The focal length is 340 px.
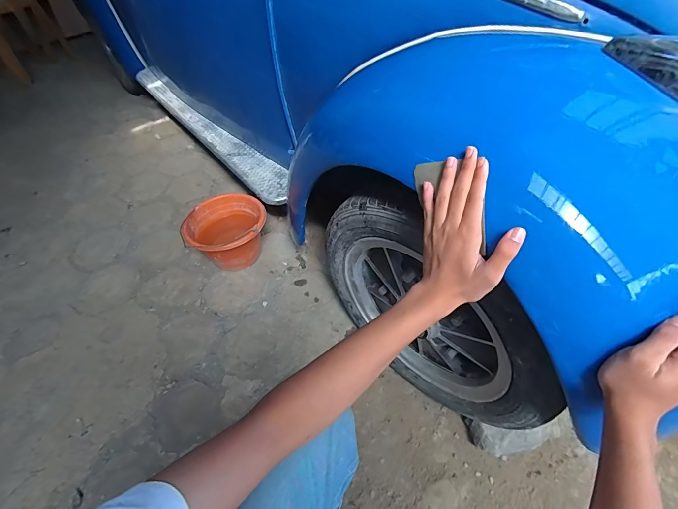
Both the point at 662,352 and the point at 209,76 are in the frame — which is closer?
the point at 662,352

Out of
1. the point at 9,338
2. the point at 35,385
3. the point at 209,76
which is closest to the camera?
the point at 35,385

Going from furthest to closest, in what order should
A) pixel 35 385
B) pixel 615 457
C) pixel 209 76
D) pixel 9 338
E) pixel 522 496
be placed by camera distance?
pixel 209 76
pixel 9 338
pixel 35 385
pixel 522 496
pixel 615 457

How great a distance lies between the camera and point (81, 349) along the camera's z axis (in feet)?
3.045

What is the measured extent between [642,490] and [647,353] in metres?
0.124

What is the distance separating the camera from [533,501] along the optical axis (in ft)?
2.365

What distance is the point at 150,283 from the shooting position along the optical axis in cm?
106.4

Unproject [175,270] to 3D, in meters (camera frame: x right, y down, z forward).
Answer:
(-0.536, 0.052, 1.098)

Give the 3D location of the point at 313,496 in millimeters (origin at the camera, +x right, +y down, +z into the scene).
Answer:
(-38, 363, 502)

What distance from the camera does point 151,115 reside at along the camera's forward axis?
1.789 meters

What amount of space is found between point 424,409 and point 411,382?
72 millimetres

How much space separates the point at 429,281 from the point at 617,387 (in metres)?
0.216

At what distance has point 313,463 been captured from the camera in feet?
1.726

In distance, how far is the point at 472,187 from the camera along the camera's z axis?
37.9cm

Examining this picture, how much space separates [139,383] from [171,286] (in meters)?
0.294

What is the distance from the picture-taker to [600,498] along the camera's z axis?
32.1 centimetres

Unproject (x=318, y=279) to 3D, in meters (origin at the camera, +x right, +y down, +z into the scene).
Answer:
(-0.065, 0.079, 1.061)

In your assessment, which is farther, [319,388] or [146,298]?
[146,298]

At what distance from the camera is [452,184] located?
394mm

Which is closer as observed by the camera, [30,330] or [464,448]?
[464,448]

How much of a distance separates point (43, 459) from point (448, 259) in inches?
38.51

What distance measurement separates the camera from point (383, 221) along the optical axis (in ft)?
1.886

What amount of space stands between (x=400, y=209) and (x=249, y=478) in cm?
40.6
